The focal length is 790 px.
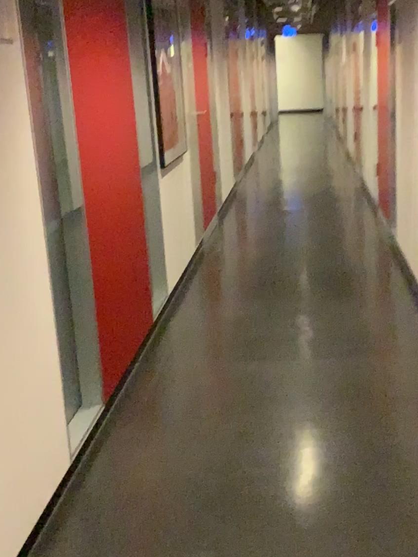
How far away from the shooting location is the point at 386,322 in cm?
423

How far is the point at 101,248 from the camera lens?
333 centimetres

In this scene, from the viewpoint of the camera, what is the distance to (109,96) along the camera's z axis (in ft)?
11.3

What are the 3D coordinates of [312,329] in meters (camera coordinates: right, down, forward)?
(0.56, 0.27, 4.21)

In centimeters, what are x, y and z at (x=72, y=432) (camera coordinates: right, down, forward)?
(-49, 55, 288)

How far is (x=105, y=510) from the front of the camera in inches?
103

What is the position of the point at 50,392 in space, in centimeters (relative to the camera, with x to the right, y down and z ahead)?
(-52, 37, 261)

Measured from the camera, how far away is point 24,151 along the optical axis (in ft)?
8.01

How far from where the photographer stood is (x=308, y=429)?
3.08 m

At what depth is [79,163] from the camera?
3169 millimetres

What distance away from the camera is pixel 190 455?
294 cm

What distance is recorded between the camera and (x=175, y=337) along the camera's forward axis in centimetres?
424
